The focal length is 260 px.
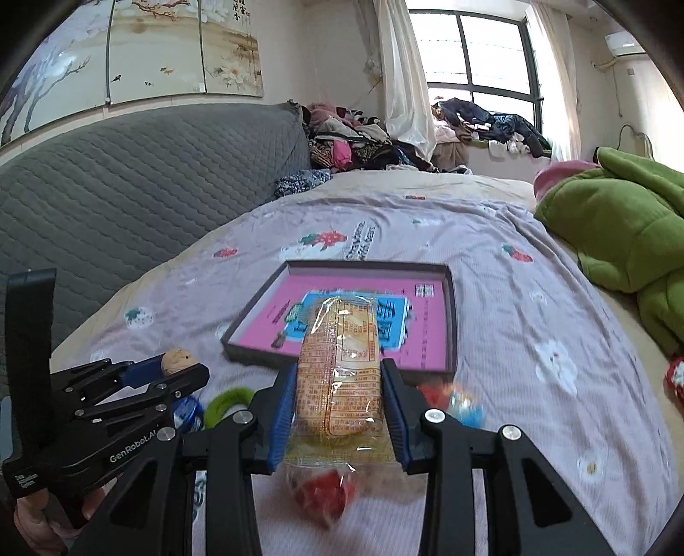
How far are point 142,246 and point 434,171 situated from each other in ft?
6.95

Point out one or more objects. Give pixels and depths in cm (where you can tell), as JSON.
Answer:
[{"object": "wafer pack", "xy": [340, 364], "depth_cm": 11.2}, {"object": "window", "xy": [479, 64]}]

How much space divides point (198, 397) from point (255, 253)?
410 mm

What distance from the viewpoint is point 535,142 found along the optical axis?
1.75m

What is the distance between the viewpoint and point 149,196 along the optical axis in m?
0.66

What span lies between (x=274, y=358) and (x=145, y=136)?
91.9cm

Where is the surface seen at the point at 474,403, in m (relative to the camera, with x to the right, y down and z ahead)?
(0.119, 0.093, 0.198)

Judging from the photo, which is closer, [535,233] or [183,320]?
[183,320]

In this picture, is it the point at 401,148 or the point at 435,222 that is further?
the point at 401,148

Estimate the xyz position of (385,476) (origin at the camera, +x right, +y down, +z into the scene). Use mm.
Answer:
(35, 135, 165)

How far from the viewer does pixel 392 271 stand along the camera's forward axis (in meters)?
0.45

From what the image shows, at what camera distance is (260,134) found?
117.7 centimetres

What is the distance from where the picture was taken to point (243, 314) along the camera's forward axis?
1.268 feet

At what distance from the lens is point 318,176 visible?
4.528 ft

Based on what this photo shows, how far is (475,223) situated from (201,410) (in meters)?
0.71

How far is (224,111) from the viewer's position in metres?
0.96

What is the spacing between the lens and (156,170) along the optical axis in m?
0.66
